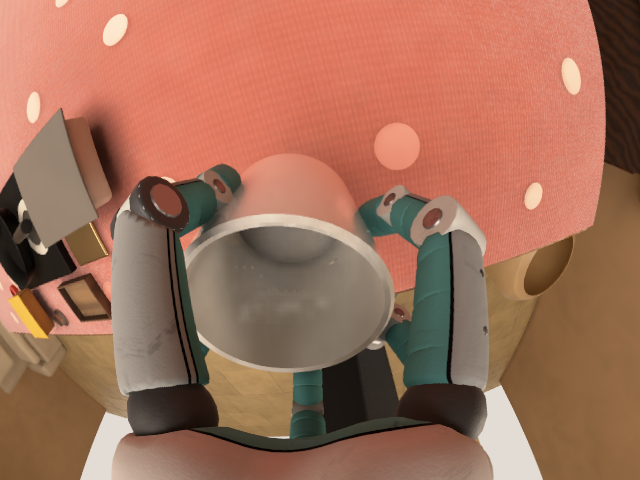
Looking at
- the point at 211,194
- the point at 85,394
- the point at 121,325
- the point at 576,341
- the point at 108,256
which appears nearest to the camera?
the point at 121,325

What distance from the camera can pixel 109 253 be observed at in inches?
11.43

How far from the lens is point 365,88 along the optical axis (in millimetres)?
214

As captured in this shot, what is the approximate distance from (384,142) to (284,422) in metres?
2.843

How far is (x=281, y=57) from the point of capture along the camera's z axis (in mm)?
197

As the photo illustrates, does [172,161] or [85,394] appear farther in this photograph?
[85,394]

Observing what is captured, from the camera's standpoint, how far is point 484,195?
0.881 ft

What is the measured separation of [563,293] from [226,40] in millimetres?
2125

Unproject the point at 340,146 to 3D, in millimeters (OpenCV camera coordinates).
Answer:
(20, -93, 242)

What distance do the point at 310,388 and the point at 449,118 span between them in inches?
10.88

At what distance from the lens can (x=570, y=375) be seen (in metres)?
1.011

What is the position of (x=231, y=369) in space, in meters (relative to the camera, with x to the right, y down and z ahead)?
(-0.668, 0.977, 1.671)

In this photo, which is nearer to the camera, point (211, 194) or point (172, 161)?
point (211, 194)

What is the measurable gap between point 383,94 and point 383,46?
0.169ft

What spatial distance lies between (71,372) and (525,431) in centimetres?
580.5

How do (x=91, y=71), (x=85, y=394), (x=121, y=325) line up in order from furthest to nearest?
(x=85, y=394) > (x=91, y=71) > (x=121, y=325)

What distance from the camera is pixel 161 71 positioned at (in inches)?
7.48

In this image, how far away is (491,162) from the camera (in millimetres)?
248

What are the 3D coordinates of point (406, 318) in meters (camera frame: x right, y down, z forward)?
(0.047, 0.042, 0.128)

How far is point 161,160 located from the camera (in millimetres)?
237

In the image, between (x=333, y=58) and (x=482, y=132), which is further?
(x=482, y=132)

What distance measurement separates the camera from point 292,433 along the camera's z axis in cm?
10.4

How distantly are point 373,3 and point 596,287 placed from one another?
1.815 m
